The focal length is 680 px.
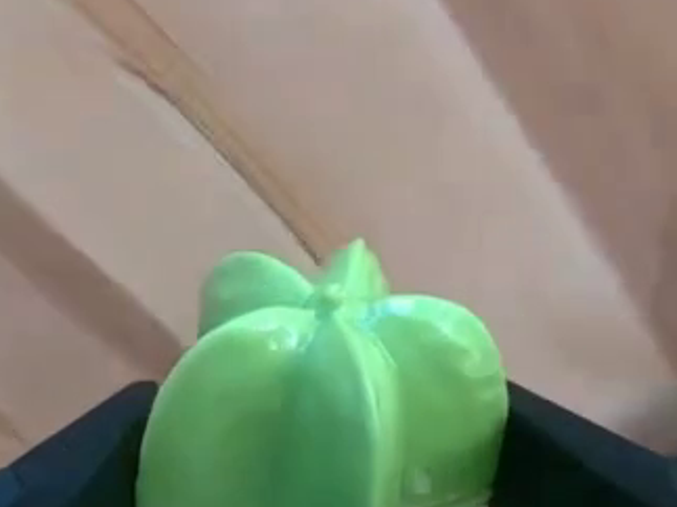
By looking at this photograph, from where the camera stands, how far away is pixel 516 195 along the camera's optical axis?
0.157m

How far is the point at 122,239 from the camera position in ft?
0.454

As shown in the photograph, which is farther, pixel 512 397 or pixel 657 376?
pixel 657 376

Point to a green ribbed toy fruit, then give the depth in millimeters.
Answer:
(321,447), 83 millimeters

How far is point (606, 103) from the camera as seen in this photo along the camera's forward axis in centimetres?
15.5

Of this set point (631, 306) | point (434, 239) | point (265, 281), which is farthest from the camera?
point (631, 306)

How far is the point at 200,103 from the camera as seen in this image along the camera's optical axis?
0.132 m

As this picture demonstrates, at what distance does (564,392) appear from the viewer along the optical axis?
0.601 feet

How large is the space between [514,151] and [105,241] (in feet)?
0.292

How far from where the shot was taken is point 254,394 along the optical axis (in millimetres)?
84

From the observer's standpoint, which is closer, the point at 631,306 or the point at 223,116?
the point at 223,116

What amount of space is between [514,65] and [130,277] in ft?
0.297

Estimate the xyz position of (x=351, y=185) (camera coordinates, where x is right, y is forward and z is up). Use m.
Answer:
(0.002, 0.146, 0.014)

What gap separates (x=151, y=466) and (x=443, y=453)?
38mm

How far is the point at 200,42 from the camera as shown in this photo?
128 mm

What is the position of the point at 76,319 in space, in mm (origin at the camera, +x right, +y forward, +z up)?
(-57, 142, -14)

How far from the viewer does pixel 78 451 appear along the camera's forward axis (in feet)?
0.244

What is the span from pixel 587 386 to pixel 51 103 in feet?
0.482
